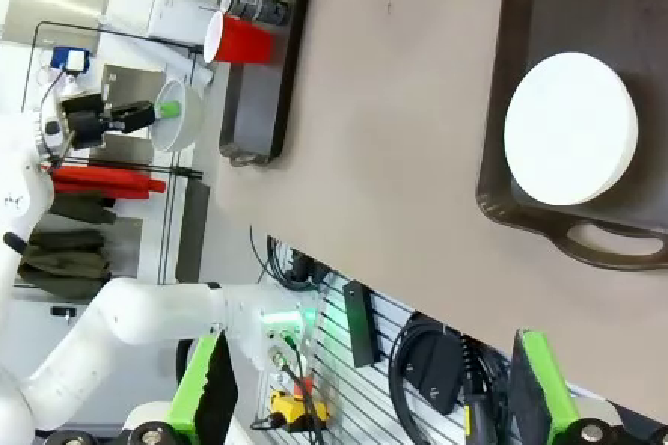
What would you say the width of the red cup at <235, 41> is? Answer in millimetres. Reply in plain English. Close to 84 mm.
